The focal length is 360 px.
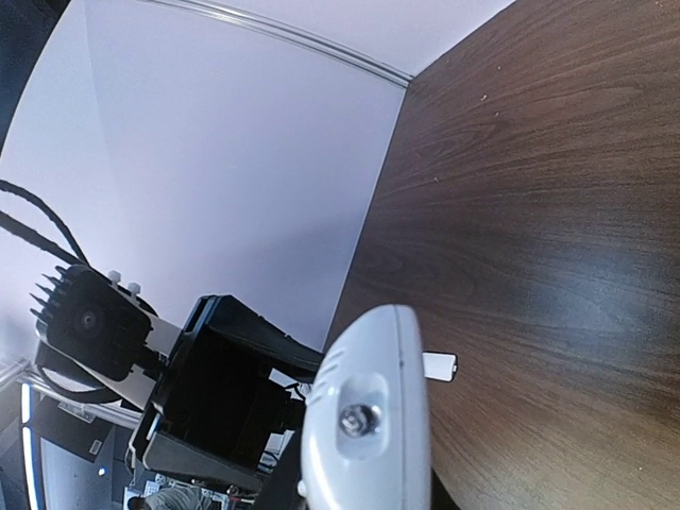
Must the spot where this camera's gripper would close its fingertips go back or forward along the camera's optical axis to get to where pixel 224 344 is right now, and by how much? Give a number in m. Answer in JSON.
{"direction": "forward", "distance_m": 0.081}

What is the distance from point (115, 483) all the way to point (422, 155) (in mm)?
6034

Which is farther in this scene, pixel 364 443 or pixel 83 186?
pixel 83 186

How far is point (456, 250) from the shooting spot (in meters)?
0.411

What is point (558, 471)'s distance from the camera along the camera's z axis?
0.609ft

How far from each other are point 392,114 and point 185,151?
496 millimetres

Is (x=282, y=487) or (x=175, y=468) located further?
(x=175, y=468)

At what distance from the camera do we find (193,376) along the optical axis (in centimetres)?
15.8

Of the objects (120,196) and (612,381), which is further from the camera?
(120,196)

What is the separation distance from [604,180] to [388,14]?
57.2 centimetres

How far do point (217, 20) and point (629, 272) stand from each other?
92.3 centimetres

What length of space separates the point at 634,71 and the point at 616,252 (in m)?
0.157

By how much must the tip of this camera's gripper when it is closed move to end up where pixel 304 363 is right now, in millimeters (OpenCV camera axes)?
(-18, -9, 50)

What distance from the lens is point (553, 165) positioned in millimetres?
288

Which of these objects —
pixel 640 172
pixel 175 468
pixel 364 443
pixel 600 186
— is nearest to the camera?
pixel 364 443

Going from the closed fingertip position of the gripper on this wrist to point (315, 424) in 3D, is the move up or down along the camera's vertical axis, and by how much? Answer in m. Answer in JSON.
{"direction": "up", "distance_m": 0.030}

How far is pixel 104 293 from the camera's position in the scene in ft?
0.415

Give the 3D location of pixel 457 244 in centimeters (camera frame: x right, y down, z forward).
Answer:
(13.2, -1.0, 41.2)

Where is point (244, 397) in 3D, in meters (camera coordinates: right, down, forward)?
(-0.054, 0.078, 0.178)

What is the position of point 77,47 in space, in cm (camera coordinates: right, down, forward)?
(-67.3, -51.6, 62.5)

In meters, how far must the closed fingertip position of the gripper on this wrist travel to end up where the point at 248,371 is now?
0.105

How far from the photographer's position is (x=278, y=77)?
763 mm

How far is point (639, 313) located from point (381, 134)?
73.6cm

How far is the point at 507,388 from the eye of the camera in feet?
0.871

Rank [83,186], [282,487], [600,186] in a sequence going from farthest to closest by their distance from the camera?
[83,186], [600,186], [282,487]

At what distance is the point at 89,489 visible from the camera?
336.6 cm

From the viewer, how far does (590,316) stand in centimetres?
21.2
